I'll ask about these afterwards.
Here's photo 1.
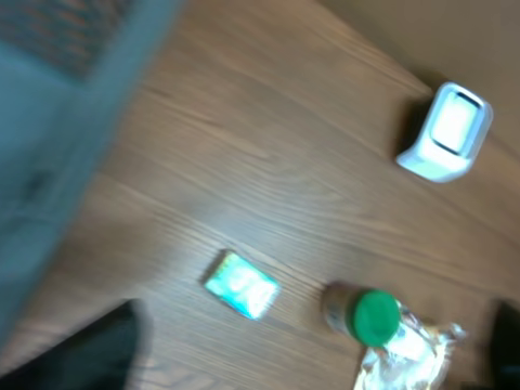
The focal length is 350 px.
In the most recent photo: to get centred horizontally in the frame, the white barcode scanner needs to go left.
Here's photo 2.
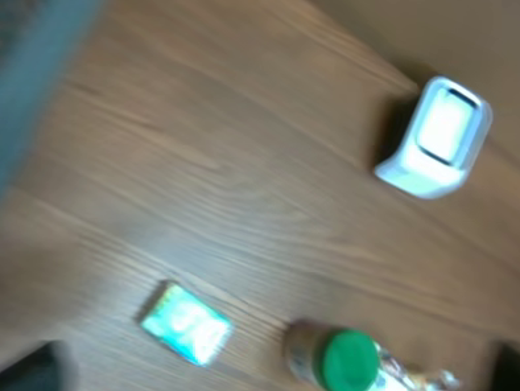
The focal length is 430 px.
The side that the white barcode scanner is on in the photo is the right.
